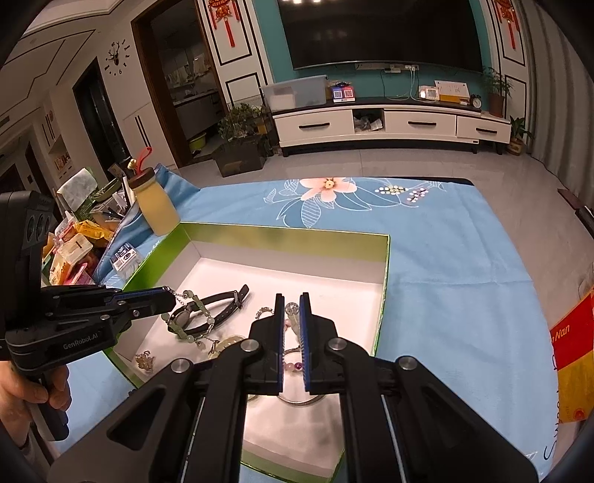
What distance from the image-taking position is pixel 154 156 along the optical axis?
7.782ft

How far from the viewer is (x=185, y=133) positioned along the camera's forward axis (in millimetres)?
2619

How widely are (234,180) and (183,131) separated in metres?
1.47

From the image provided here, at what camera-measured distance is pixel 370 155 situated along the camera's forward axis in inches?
61.34

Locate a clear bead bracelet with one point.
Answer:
(290, 309)

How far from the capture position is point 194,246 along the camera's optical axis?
0.32m

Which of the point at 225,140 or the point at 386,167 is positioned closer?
the point at 386,167

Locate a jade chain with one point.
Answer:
(187, 323)

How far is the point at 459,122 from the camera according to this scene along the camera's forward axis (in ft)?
4.01

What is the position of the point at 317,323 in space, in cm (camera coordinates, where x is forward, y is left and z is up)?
(9.5, -1.0, -3.5)

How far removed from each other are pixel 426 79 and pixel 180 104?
290.5 cm

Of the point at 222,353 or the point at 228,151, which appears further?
the point at 228,151

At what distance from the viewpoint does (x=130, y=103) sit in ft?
6.09

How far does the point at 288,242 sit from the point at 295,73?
6.311 ft

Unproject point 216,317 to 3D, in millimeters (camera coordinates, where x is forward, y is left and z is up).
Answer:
(239, 88, -85)

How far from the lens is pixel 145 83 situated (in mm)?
1679

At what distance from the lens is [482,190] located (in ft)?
3.36

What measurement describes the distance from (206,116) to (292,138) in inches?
86.70

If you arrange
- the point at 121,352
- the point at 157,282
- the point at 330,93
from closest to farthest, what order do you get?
the point at 121,352, the point at 157,282, the point at 330,93

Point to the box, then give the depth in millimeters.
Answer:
(281, 235), 241 millimeters
